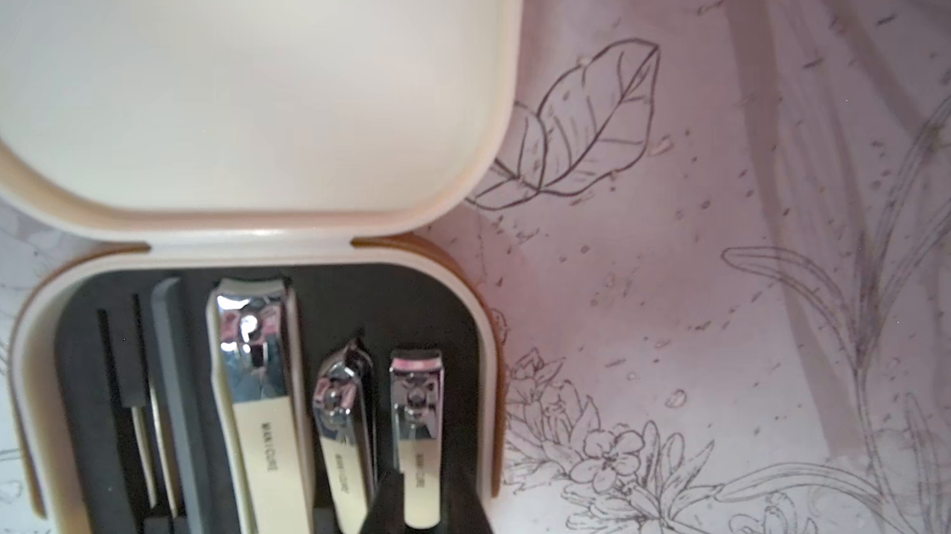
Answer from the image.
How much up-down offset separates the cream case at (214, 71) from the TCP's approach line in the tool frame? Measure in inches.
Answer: Up 3.2 in
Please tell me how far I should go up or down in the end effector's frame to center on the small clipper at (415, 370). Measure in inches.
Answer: Up 0.8 in
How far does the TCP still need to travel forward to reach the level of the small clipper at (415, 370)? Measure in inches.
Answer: 0.6 in
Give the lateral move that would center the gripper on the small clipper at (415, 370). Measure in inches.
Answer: Left 0.1 in
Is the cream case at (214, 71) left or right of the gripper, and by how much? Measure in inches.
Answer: Left 1.6 in
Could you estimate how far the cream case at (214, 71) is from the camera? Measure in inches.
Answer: 3.2 in
